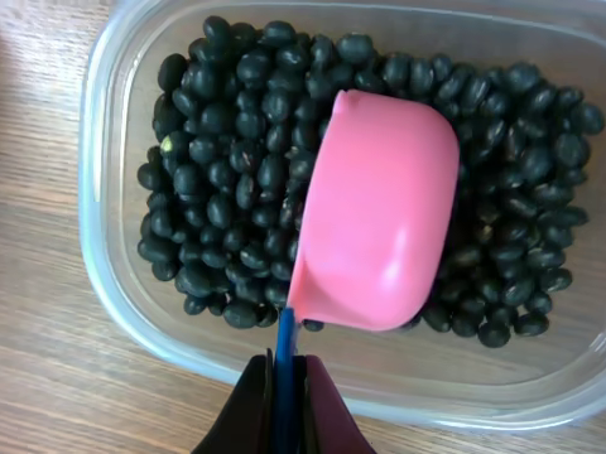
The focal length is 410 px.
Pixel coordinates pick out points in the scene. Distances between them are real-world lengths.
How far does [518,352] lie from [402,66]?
136mm

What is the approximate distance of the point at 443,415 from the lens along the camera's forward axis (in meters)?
0.19

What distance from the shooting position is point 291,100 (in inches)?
4.90

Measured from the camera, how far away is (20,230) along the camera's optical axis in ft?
0.67

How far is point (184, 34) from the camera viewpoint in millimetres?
173

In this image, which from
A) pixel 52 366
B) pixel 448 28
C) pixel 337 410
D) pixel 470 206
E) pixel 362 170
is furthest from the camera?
pixel 52 366

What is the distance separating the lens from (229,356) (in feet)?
0.66

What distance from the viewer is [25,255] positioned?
208 millimetres

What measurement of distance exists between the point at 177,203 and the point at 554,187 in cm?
12.0

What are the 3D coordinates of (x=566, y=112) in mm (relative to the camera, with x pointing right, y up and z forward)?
(80, 35, 126)

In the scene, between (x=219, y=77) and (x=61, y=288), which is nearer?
(x=219, y=77)

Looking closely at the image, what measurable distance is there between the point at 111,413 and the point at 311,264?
179mm

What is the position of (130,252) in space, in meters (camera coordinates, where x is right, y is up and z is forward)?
(-0.084, -0.013, 0.195)

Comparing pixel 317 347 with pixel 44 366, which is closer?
pixel 317 347

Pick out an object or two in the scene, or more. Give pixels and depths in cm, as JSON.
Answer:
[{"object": "pink scoop", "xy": [379, 215], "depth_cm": 11.1}]

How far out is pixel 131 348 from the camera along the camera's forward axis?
21.1cm

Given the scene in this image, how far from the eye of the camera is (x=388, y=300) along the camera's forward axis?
4.52 inches

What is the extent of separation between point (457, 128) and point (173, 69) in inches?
3.58
